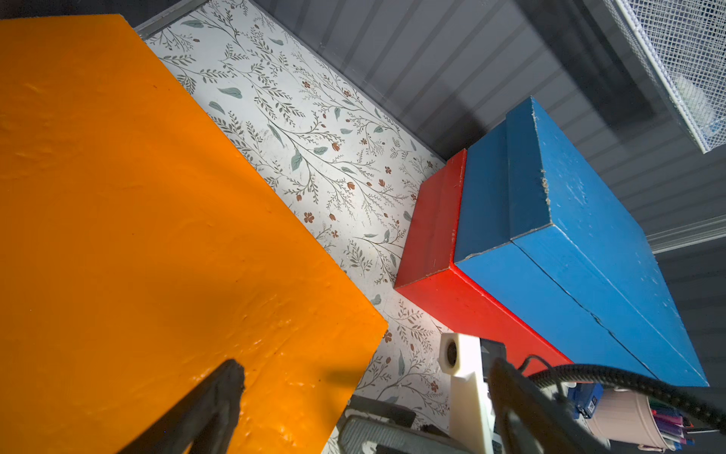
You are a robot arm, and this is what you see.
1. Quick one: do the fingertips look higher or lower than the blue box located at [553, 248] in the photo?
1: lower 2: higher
1
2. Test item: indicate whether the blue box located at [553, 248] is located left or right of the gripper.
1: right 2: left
1
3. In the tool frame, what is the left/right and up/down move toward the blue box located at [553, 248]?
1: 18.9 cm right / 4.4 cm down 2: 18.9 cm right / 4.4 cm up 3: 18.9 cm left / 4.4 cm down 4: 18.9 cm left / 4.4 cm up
1
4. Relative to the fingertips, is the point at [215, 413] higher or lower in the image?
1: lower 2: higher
1
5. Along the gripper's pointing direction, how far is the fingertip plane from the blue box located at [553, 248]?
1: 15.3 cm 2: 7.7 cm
1
